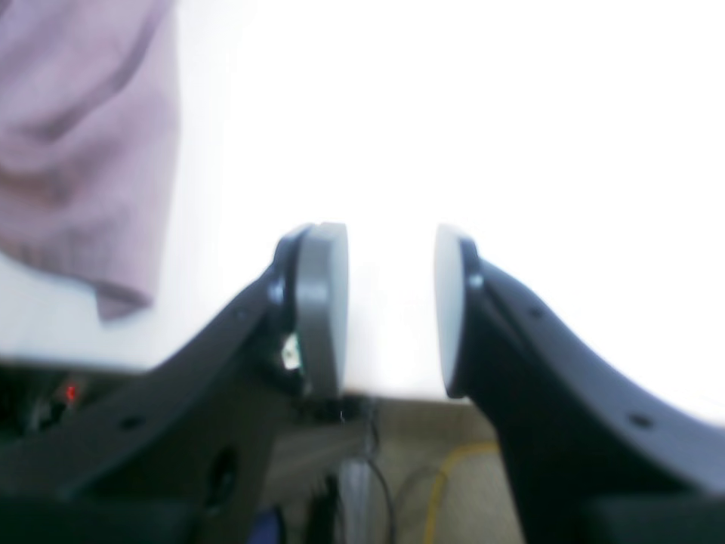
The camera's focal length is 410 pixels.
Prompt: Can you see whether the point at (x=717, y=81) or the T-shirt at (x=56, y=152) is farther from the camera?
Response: the T-shirt at (x=56, y=152)

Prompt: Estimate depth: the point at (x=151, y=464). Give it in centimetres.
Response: 5.5 cm

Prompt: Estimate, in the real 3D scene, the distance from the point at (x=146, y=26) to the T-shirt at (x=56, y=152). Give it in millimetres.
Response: 93 mm

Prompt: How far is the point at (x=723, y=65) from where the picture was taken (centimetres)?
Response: 17.4 cm

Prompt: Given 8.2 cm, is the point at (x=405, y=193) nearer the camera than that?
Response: no

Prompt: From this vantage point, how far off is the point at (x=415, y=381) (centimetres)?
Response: 17.2 cm

